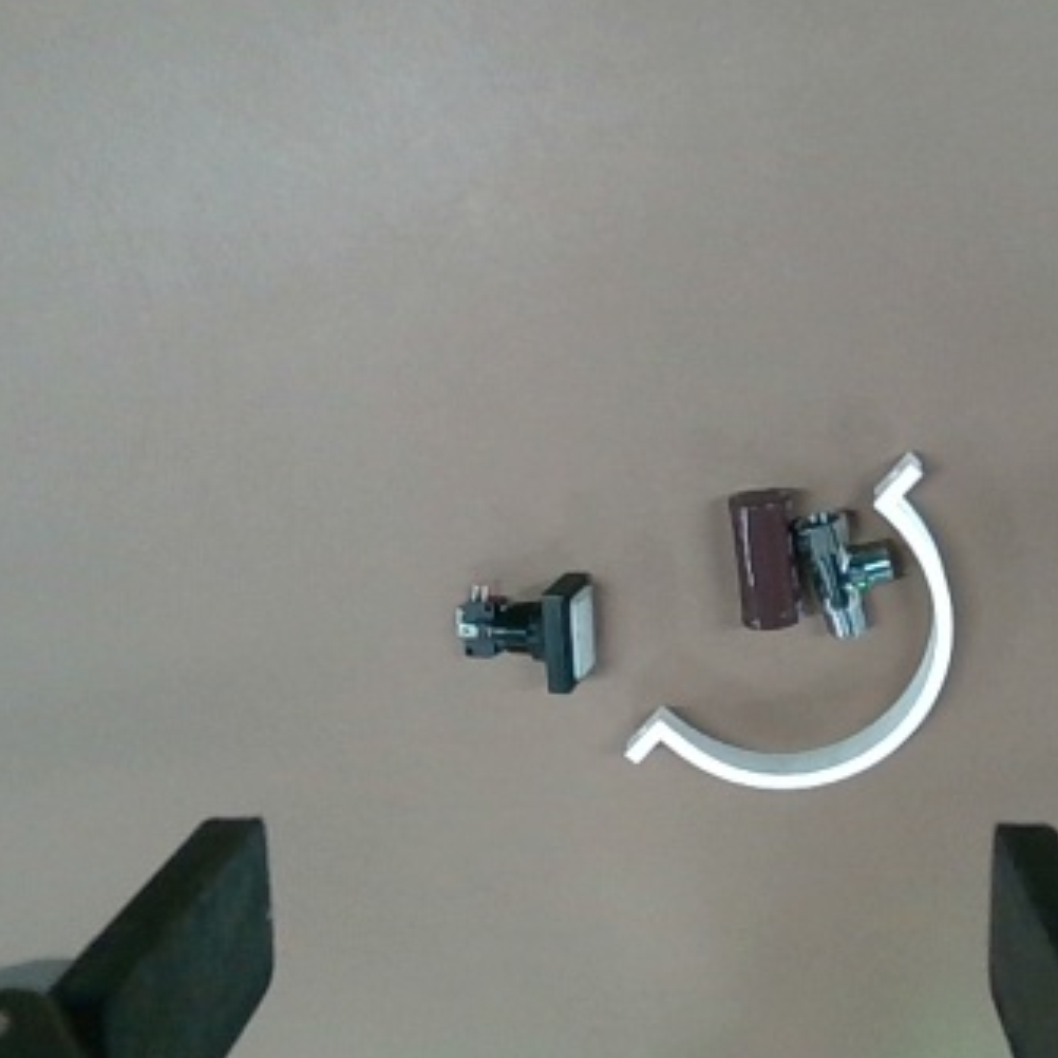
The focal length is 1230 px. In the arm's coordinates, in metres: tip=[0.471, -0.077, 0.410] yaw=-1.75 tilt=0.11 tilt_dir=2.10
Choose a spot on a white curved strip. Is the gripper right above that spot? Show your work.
White curved strip: at (818, 764)
Where the gripper would land: (761, 418)
Gap right in the image ≈ 0.026 m
Gap up in the image ≈ -0.167 m
Image right, in the arm's axes = (cos(yaw), sin(yaw)) = (cos(-1.75), sin(-1.75)) = (-0.178, -0.984)
Image up, in the arm's axes = (-sin(yaw), cos(yaw)) = (0.984, -0.178)
Move = gap right × image right + gap up × image up = 0.026 × (-0.178, -0.984) + (-0.167) × (0.984, -0.178) = (-0.169, 0.004) m
Goal = tip + move = (0.471, -0.077) + (-0.169, 0.004) = (0.302, -0.073) m
Length of the move = √((-0.169)² + 0.004²) = 0.169 m
Lined up (within 0.02 m)? 0.169 ≥ 0.02, so no
